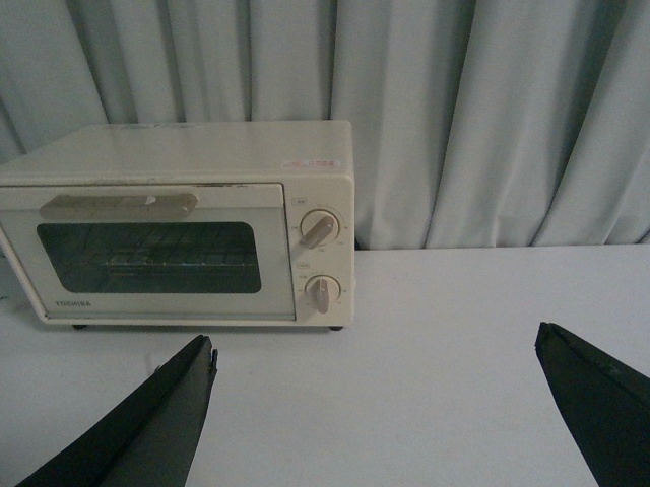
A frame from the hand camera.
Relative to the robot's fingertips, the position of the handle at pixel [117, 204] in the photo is higher.
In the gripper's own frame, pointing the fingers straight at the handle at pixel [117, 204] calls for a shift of 191 millimetres left and 73 millimetres down.
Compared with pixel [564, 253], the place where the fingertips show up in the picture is lower.
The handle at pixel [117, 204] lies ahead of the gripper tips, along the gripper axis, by 247 millimetres.
